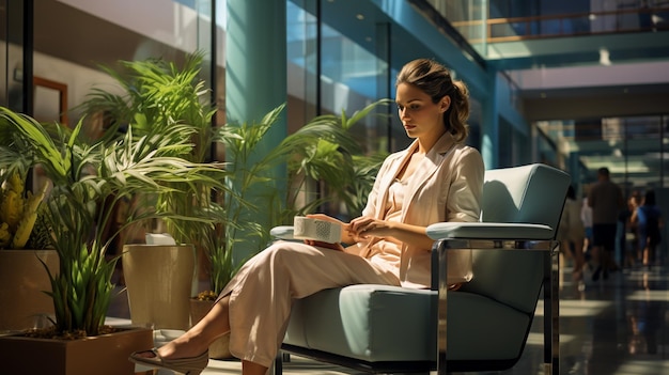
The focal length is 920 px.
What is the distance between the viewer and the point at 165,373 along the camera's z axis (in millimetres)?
4129

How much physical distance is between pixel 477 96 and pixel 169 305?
10.7 metres

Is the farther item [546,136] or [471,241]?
[546,136]

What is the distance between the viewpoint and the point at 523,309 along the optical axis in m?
3.08

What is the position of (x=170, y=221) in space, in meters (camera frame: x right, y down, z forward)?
(-0.87, 0.18, 4.85)

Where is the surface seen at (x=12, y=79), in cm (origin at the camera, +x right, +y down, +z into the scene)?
(-175, -59, 499)

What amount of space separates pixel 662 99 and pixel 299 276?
14533 millimetres

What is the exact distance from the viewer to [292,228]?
3480 millimetres

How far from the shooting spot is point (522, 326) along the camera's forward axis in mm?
3045

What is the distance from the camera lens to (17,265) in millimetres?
4082

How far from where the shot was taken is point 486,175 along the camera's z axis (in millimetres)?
3551

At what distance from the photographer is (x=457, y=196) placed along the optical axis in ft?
10.2

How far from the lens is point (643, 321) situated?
663cm

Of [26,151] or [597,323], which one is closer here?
[26,151]

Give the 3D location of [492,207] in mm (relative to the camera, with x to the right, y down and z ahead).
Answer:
(584, 75, 3406)

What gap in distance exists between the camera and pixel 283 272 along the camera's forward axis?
2.96 meters

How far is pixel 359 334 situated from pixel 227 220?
1.45 metres

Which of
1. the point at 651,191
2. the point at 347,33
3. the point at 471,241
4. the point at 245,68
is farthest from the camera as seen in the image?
the point at 651,191

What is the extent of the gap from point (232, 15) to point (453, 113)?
113 inches

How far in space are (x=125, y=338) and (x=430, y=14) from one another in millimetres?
8977

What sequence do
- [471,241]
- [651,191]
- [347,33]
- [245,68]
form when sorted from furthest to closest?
[651,191] > [347,33] > [245,68] > [471,241]

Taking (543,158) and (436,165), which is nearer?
(436,165)

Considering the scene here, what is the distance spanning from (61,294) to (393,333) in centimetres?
117
